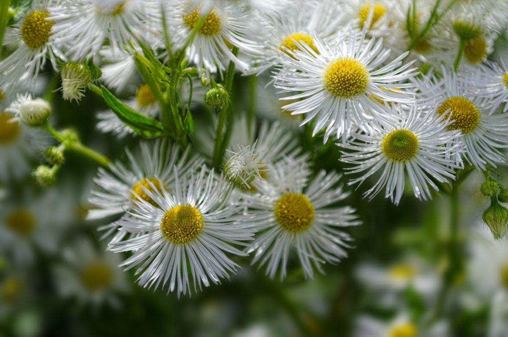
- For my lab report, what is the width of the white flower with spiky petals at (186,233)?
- 20 mm.
